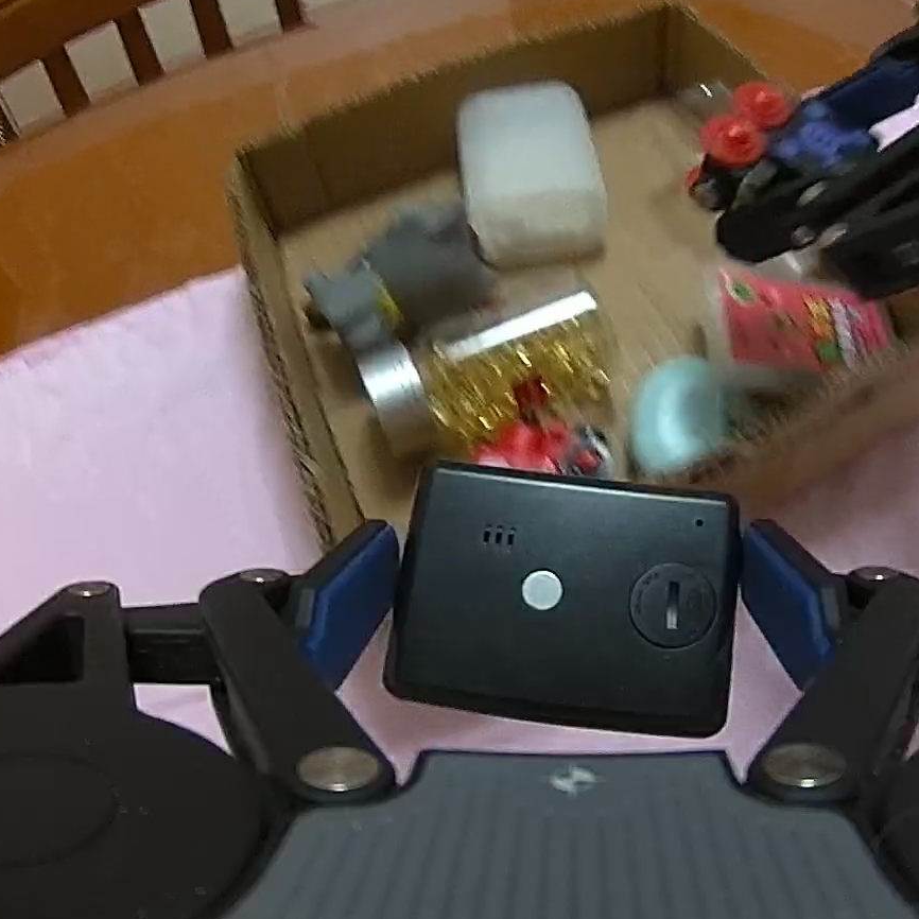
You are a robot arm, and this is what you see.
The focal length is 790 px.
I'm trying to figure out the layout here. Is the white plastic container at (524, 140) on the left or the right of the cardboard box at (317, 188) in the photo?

right

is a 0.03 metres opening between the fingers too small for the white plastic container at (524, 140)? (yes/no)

yes

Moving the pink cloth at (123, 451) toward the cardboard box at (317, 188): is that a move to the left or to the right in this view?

right

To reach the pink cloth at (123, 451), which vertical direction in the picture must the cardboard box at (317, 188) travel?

down

